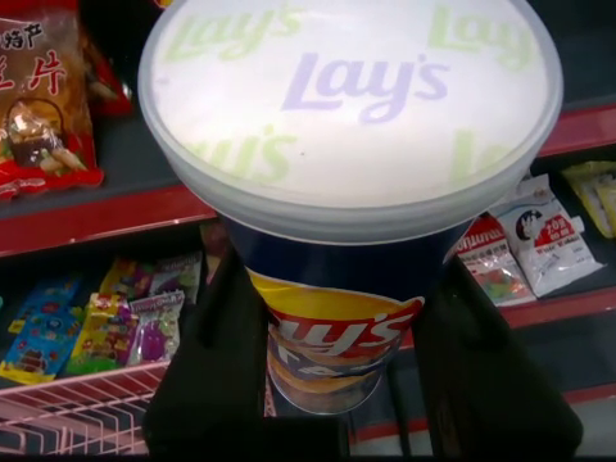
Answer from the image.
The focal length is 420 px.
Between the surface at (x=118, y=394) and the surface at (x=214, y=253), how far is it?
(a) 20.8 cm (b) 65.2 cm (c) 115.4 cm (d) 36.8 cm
(d) 36.8 cm
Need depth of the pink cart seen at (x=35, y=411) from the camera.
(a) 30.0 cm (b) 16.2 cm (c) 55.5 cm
(c) 55.5 cm
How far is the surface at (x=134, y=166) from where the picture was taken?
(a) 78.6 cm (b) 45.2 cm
(b) 45.2 cm
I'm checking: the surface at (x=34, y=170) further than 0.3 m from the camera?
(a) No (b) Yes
(b) Yes
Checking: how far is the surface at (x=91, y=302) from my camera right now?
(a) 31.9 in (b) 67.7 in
(a) 31.9 in
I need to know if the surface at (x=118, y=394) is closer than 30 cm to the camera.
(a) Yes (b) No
(b) No
